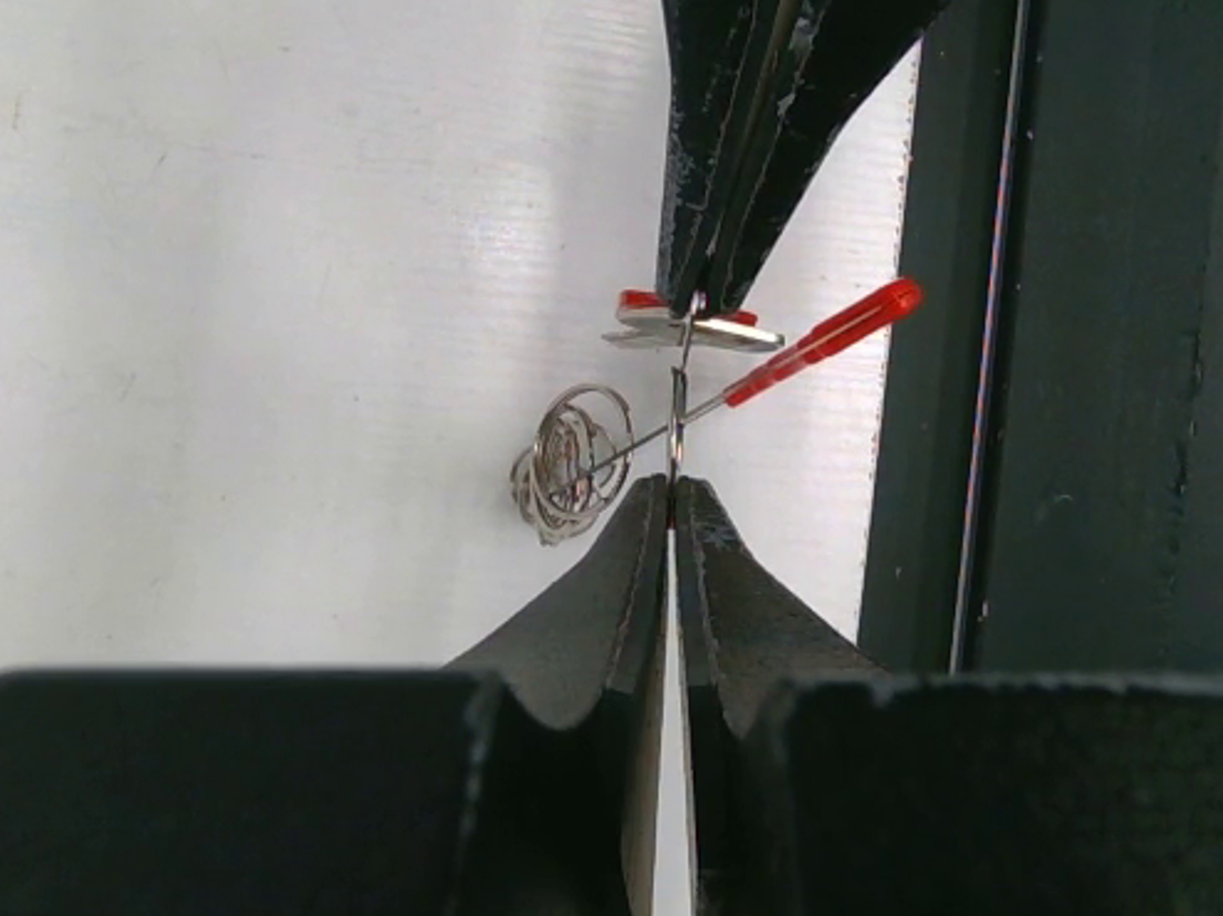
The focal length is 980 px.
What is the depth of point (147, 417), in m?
0.284
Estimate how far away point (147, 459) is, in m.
0.284
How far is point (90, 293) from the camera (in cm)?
28.3
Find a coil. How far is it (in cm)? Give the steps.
Position in the image: (568, 474)
Opposite edges: (535, 529), (618, 394)
Apparent size = √((618 − 535)² + (529 − 394)²) = 158 px
Real size ≈ 4.7 cm
Depth = focal length × real size / apparent size = 980 × 4.7 / 158 = 29.2 cm
